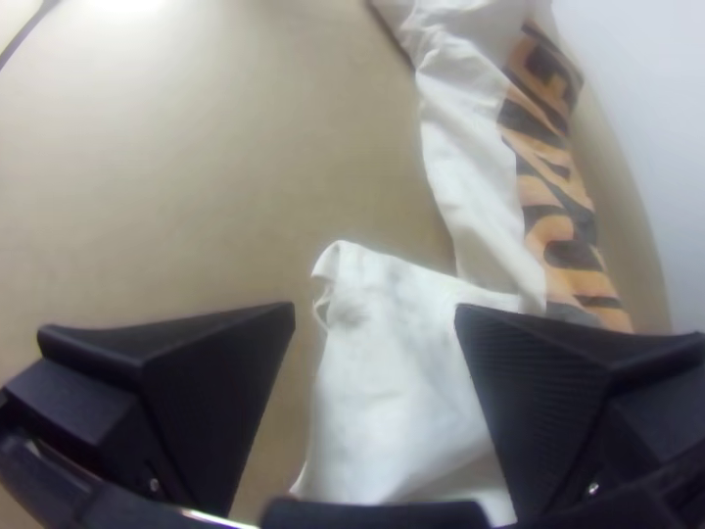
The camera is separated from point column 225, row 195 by 15 cm.
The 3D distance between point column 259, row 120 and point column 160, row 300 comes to 11 cm.
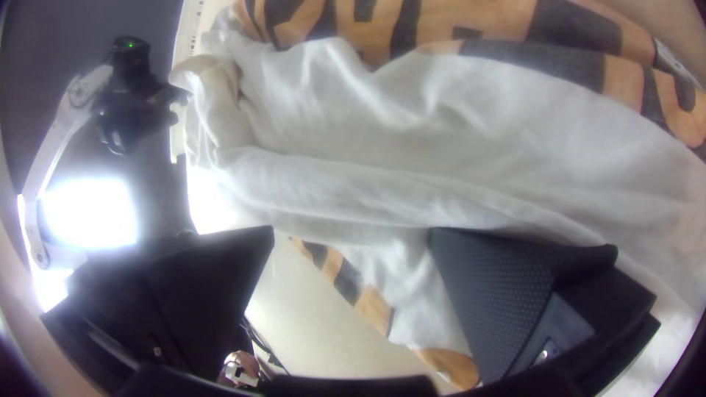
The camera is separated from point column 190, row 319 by 5 cm.
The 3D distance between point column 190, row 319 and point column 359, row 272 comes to 9 cm.
